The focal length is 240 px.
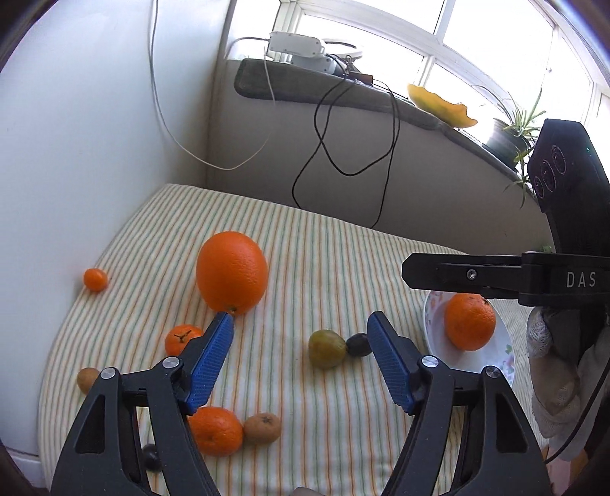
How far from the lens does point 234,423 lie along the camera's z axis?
122mm

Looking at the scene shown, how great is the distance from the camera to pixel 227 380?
162 millimetres

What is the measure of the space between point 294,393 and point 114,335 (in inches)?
6.58

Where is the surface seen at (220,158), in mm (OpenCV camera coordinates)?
(-178, -212, 473)

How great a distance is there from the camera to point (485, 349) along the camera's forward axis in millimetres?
224

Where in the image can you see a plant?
(515,130)

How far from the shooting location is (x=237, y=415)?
143 mm

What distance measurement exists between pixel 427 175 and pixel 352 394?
49.1cm

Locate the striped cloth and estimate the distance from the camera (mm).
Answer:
[324,260], 276 mm

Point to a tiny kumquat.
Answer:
(95, 279)

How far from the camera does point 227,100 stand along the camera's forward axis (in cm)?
38.3

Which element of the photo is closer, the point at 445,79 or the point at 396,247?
the point at 396,247

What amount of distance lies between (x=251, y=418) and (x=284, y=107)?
1.554 feet

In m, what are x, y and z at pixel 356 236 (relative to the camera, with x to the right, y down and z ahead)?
(0.079, -0.024, 0.324)

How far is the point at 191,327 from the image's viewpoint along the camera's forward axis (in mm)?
162

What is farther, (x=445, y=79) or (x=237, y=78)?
(x=445, y=79)

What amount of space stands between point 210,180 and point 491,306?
0.59 m

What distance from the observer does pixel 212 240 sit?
0.19 m

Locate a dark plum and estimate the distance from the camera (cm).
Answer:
(357, 343), 19.4 cm

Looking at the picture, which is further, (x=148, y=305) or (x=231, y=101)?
(x=231, y=101)

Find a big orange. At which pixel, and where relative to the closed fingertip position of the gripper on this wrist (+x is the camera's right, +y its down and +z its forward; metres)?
(231, 271), offset (-0.053, -0.021, 0.047)

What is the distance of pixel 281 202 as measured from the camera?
0.54 m

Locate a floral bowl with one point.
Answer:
(492, 359)
